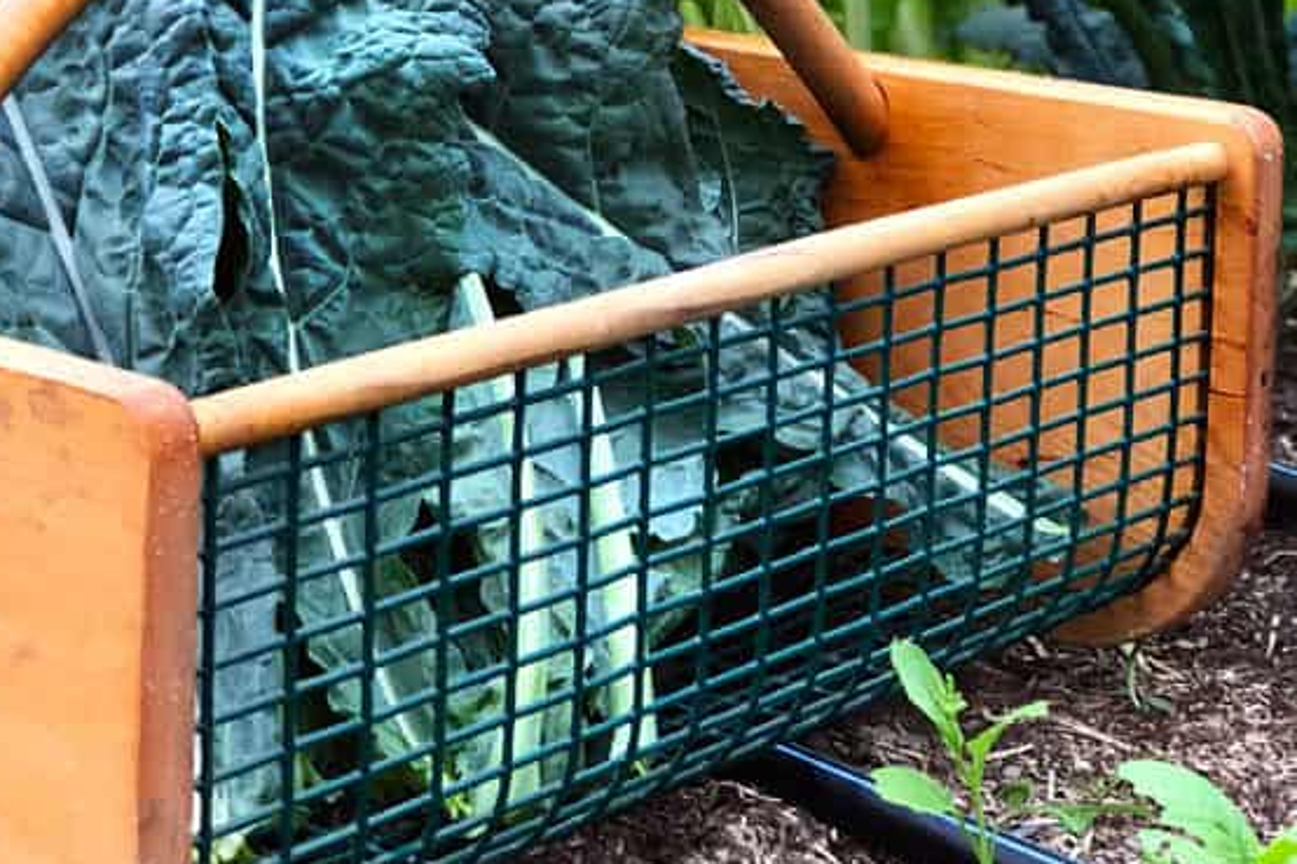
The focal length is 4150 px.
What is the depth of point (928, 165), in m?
1.172
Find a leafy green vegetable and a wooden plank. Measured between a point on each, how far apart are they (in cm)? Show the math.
Leafy green vegetable: at (296, 120), depth: about 104.6 cm
Wooden plank: at (1057, 139), depth: about 113.9 cm
Offset across the image: about 20.5 cm
Depth offset = 113.9 - 104.6 = 9.3 cm
Total distance = sqrt(offset across the image^2 + depth offset^2) = sqrt(20.5^2 + 9.3^2) = 22.5 cm
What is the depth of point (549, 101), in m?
1.111
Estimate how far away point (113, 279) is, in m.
1.016
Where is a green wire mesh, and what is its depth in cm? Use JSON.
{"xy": [673, 560], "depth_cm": 105.7}
